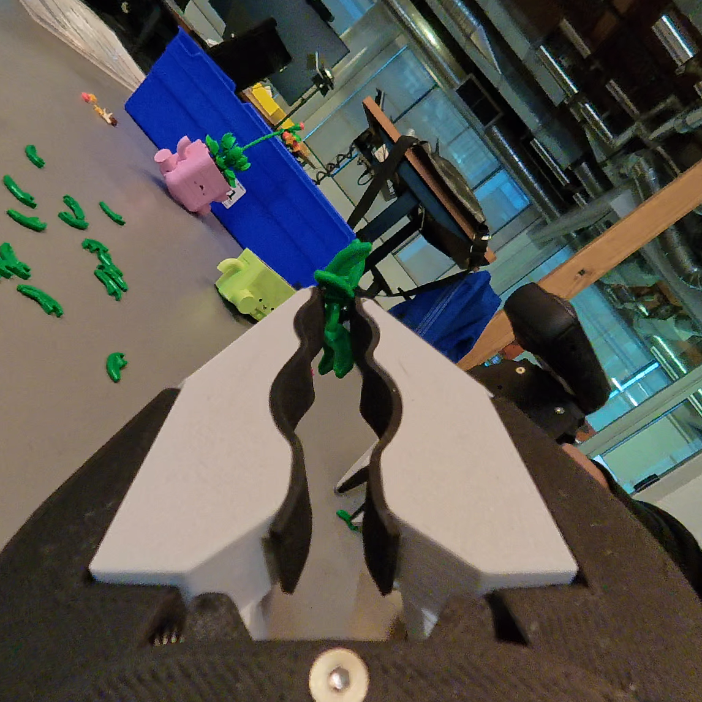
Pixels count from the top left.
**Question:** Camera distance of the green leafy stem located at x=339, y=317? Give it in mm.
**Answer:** 146

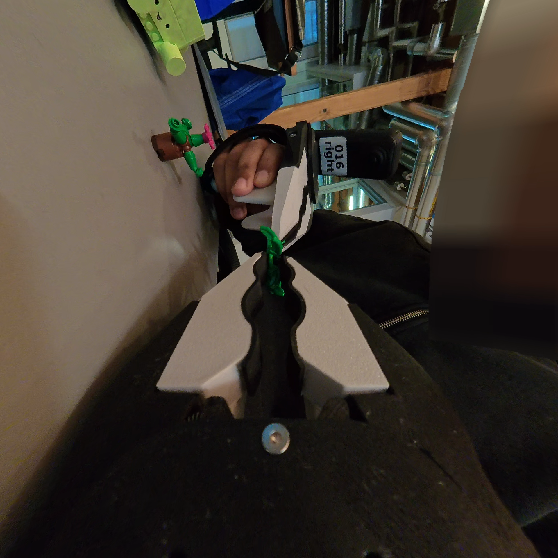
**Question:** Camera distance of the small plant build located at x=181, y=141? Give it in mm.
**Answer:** 151

